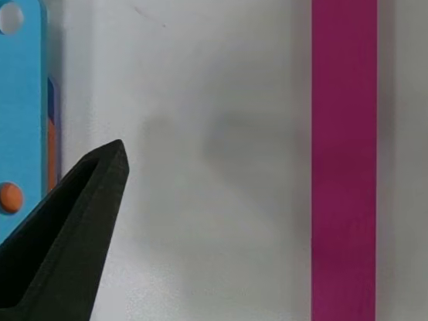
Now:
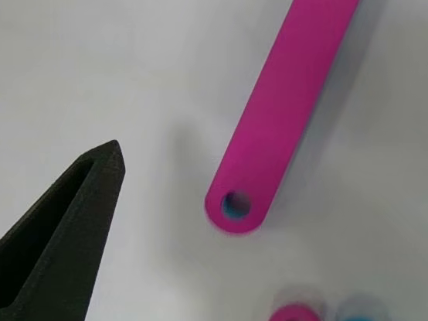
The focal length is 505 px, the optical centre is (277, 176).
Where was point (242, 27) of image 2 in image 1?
out of view
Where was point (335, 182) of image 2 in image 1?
out of view
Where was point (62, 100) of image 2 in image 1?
out of view
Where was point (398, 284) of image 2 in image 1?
out of view
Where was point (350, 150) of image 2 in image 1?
out of view
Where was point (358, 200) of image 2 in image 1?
out of view
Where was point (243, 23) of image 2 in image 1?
out of view
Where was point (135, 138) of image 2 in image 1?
out of view
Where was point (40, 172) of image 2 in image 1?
out of view
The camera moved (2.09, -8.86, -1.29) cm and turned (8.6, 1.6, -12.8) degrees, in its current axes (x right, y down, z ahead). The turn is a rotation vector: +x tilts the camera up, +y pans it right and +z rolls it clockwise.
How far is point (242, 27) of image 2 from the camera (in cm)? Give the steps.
In image 1: out of view, so can't triangulate
Estimated depth ≈ 17.5 cm
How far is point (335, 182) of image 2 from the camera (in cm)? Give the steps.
In image 1: out of view, so can't triangulate
Estimated depth ≈ 16.8 cm
